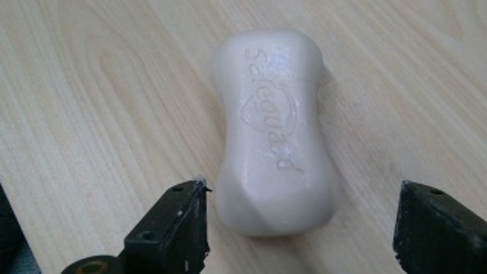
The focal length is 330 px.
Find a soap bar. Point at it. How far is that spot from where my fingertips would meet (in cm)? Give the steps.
Where the fingertips would meet: pixel (295, 196), depth ≈ 11.2 cm
Soap bar: pixel (277, 182), depth ≈ 12.7 cm
Ahead = object depth − fingertip depth = 12.7 − 11.2 = 1.5 cm
Right of the fingertips ≈ -0.5 cm
Down from the fingertips ≈ -0.4 cm
Distance = √(ahead² + right² + down²) = √(1.5² + (-0.5)² + (-0.4)²) = 1.6 cm
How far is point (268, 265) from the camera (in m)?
0.15
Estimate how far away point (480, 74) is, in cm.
17.5
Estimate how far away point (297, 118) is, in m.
0.13
